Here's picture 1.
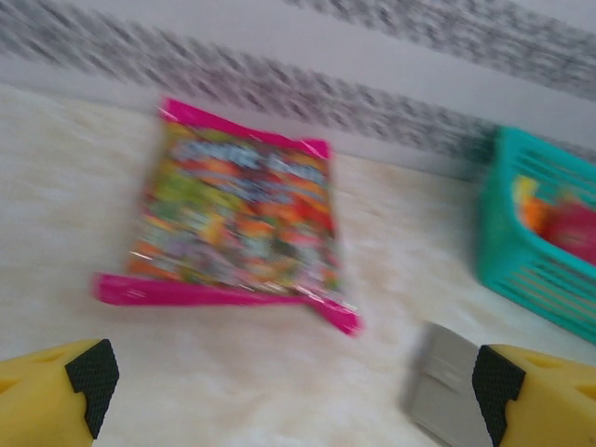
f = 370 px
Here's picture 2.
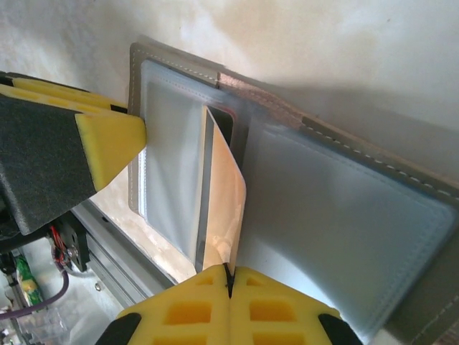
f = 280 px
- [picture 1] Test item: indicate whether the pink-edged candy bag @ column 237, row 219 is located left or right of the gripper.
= left
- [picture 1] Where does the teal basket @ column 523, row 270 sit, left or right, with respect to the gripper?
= right
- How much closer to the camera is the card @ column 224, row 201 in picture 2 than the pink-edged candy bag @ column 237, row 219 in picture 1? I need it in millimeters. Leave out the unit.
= 215
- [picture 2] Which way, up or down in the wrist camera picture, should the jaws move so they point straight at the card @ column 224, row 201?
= up
